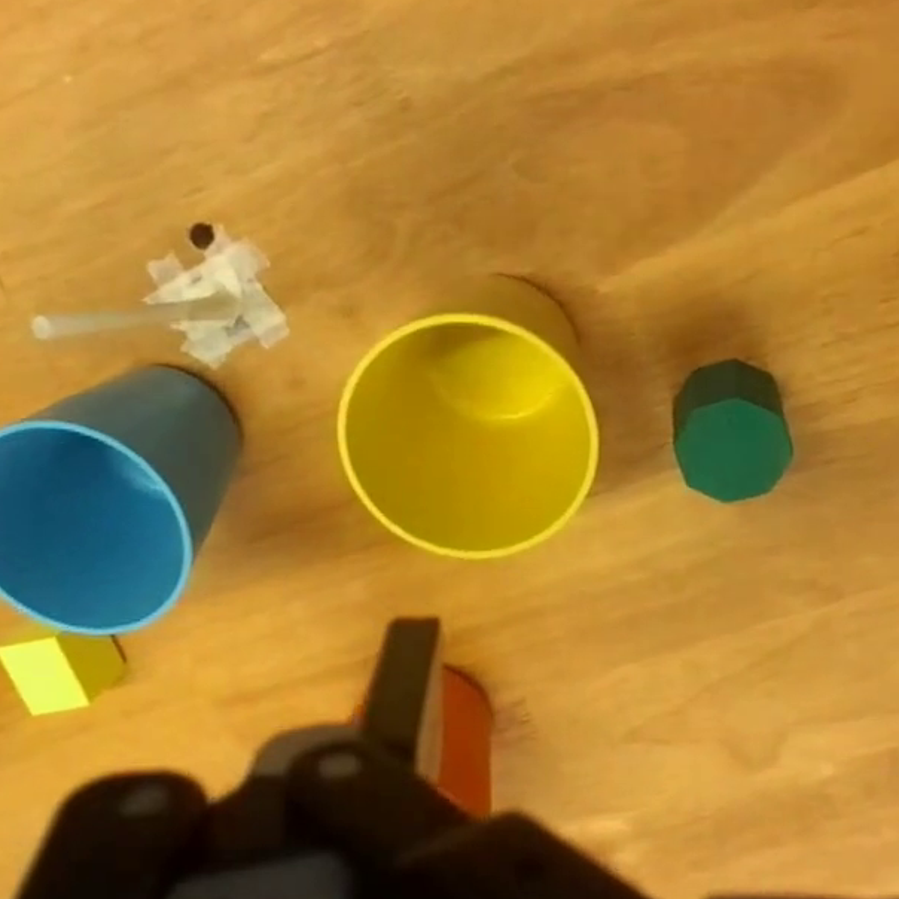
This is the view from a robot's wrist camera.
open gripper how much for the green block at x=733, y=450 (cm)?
My estimate is 3.7 centimeters.
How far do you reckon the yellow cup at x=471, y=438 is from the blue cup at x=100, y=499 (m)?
Roughly 0.146 meters in a straight line.
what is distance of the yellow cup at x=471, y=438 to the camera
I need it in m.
Close to 0.390 meters.
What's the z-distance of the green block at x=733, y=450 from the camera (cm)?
36.2 centimeters from the camera.
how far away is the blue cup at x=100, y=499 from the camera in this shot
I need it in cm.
The blue cup at x=100, y=499 sits about 41.5 centimeters away.
